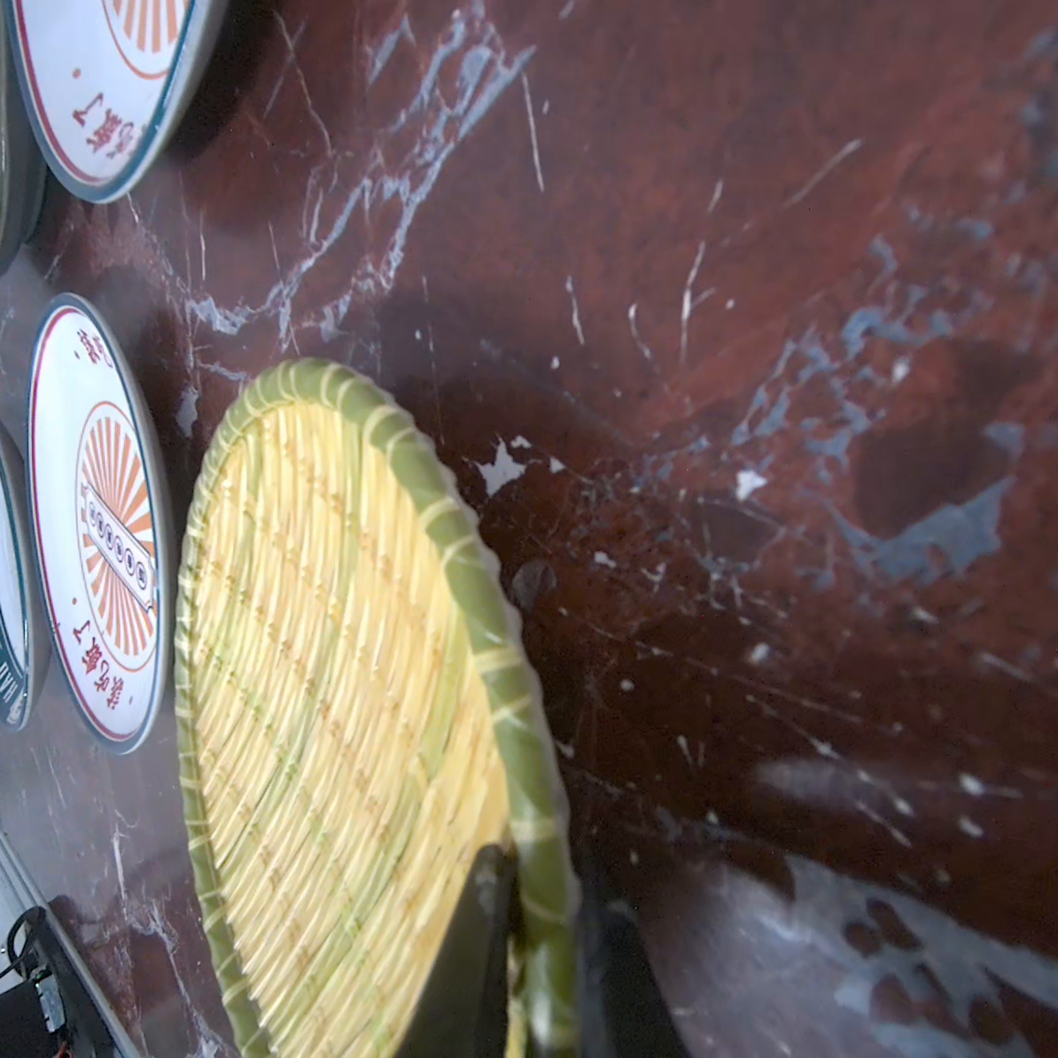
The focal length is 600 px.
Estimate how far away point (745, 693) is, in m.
0.096
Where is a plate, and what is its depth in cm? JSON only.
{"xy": [97, 479], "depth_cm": 27.7}
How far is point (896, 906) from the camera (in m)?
0.085
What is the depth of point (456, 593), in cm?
8.6
